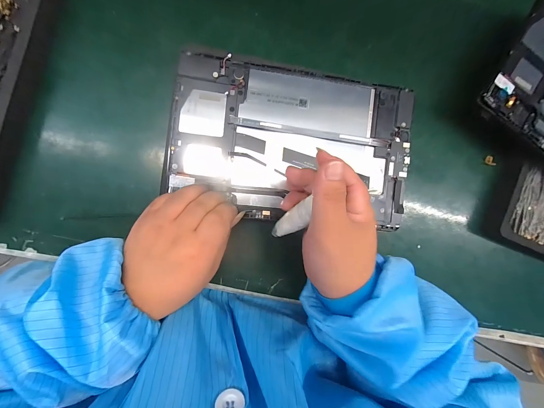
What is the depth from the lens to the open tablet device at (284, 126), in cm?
24.4
